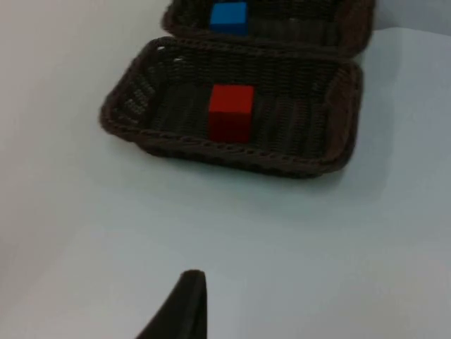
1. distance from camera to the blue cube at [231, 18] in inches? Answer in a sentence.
The camera is separated from the blue cube at [231, 18] by 24.4 inches.
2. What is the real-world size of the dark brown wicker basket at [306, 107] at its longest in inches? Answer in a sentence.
Measured along its longest side, the dark brown wicker basket at [306, 107] is about 11.5 inches.
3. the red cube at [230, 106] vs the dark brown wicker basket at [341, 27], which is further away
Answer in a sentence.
Comparing the dark brown wicker basket at [341, 27] and the red cube at [230, 106], the more distant object is the dark brown wicker basket.
